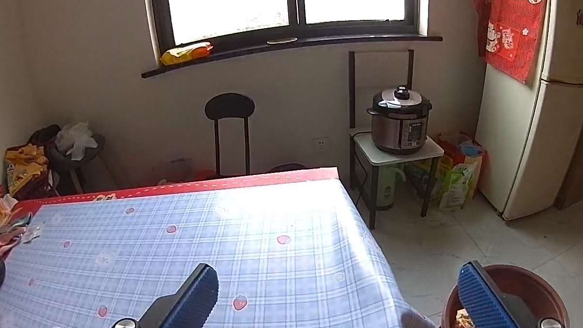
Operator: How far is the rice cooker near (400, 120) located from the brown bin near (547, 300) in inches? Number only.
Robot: 38.3
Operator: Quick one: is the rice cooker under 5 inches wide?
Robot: No
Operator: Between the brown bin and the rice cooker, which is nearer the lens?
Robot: brown bin
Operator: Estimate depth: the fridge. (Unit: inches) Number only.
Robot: 43.2
